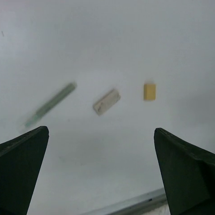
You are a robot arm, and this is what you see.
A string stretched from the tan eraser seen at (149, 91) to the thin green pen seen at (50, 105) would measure 0.201 m.
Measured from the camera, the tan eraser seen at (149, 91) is 0.370 m away.
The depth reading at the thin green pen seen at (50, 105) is 0.300 m.
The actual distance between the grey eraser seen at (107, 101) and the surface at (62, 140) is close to 0.110 m.
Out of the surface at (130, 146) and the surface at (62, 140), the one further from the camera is the surface at (130, 146).
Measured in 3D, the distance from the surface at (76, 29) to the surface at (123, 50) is 0.099 m.
